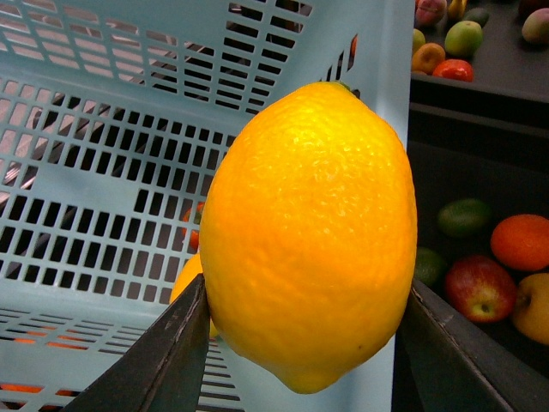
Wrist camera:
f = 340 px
Edge to edge, the lemon spans 56 millimeters.
